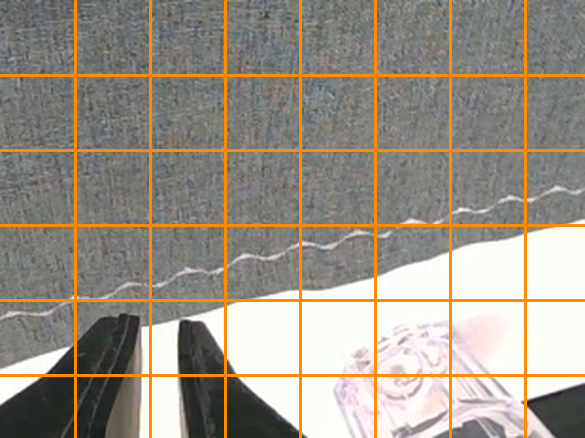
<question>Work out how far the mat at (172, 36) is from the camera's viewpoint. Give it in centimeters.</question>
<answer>About 21.4 cm</answer>
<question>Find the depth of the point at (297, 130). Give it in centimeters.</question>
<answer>About 25.3 cm</answer>
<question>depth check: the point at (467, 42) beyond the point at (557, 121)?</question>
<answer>Nope</answer>
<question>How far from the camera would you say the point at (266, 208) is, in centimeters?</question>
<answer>About 27.0 cm</answer>
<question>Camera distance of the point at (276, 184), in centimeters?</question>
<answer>About 26.5 cm</answer>
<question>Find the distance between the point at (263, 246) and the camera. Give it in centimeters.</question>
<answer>About 28.0 cm</answer>
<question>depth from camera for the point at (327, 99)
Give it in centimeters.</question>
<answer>About 24.7 cm</answer>
